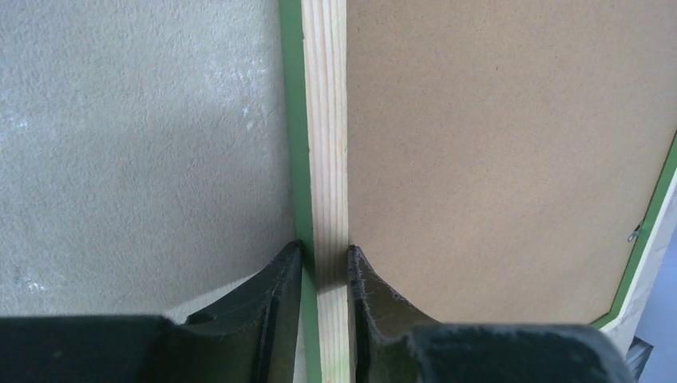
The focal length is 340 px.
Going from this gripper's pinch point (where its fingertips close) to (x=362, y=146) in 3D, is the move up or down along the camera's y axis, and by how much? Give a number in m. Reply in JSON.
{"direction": "up", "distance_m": 0.044}

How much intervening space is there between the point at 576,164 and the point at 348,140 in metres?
0.185

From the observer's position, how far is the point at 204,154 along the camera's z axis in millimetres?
117

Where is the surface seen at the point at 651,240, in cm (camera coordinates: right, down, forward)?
(30.8, 4.6, 33.9)

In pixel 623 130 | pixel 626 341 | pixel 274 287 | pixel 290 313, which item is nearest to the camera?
pixel 274 287

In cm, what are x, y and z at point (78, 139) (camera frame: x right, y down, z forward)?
(-7.7, -1.6, 9.9)

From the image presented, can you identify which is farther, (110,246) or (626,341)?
(626,341)

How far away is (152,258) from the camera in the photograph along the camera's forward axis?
121 mm

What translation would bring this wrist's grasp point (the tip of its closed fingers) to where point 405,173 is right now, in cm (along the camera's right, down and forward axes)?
(3.7, -3.4, 1.4)

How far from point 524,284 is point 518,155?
0.116m

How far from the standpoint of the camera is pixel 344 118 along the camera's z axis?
0.127m

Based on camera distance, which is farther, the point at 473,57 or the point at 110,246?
the point at 473,57

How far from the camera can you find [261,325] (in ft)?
0.245

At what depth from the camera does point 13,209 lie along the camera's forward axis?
0.319ft

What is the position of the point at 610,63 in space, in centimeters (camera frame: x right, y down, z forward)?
(16.7, -8.2, 21.2)

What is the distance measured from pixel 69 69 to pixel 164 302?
8.3 centimetres

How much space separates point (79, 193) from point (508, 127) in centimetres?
19.3

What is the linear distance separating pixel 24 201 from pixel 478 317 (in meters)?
0.253

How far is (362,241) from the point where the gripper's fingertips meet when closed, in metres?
0.022

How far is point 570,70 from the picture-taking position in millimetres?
195

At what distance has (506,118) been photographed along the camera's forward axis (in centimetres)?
18.3

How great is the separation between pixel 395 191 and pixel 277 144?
0.206 ft

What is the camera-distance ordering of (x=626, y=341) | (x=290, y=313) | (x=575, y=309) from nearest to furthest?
(x=290, y=313), (x=575, y=309), (x=626, y=341)

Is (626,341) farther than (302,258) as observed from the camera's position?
Yes

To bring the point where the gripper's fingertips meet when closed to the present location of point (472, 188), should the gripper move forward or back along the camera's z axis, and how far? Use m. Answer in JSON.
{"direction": "forward", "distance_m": 0.041}

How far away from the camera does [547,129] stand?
0.204 m

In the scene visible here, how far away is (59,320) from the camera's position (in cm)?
3.4
